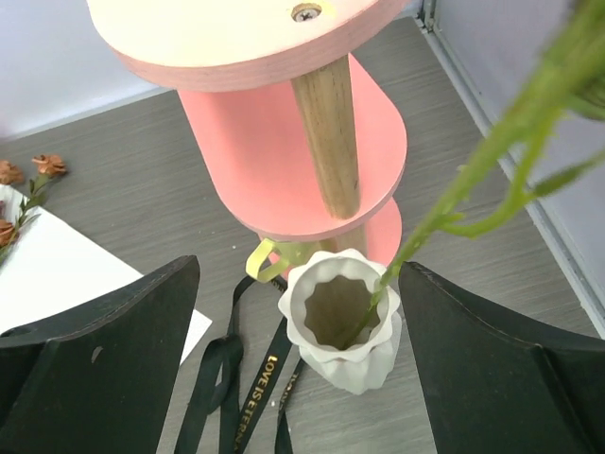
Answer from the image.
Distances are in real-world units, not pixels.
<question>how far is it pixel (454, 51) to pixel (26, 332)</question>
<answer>0.726 m</answer>
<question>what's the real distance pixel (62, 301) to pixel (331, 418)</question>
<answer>0.414 m</answer>
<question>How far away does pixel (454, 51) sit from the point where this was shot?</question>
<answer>0.639 m</answer>
